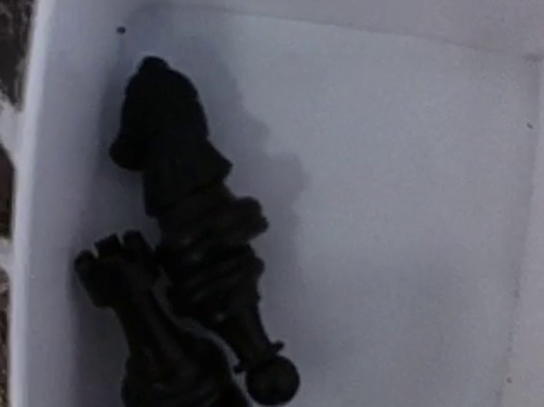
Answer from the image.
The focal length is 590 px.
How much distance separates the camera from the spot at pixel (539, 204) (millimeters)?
Maybe 102 mm.
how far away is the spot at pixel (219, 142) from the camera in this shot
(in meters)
Maybe 0.095 m.
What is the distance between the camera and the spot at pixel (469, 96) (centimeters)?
The depth is 9.9 cm.
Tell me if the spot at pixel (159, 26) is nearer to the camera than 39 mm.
no
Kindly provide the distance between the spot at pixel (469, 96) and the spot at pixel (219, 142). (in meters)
Best guess: 0.044 m.
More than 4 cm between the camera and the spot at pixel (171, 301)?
yes
